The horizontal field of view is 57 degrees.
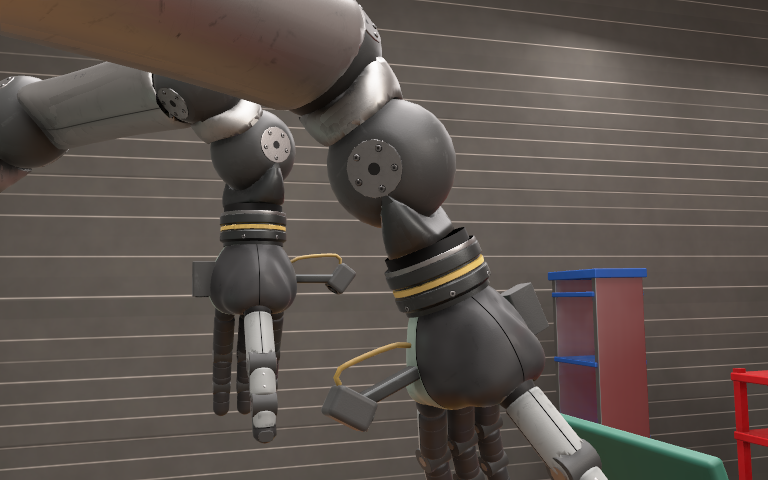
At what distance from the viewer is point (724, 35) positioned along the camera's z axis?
4298 mm

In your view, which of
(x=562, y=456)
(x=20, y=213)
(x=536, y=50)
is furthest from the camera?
(x=536, y=50)

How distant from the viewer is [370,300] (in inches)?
138.15

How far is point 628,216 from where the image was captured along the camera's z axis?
3989 mm

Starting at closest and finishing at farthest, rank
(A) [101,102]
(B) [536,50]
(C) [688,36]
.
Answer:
(A) [101,102] < (B) [536,50] < (C) [688,36]

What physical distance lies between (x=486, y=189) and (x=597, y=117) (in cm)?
81.8

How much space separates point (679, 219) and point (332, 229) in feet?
6.731

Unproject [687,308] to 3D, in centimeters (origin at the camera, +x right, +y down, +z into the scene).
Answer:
(173.7, 39.2, 405.3)

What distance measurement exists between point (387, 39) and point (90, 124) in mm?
3137

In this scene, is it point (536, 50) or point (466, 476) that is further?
point (536, 50)

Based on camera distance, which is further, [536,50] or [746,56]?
[746,56]

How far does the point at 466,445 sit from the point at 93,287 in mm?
2986

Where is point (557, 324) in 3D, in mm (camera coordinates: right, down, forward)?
(816, 397, 3330)

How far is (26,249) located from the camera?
307.6cm

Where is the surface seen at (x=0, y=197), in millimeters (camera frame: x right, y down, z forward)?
(-1659, -184, 3064)

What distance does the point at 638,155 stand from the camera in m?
4.043

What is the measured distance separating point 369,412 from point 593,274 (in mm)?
2783

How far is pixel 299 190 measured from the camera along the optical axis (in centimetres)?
345.1

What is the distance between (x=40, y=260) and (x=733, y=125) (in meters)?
3.865

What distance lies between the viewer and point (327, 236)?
3.472m

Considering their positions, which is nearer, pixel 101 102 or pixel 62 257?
pixel 101 102

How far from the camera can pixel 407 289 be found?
40.8 cm

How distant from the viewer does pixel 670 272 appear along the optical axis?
159.06 inches
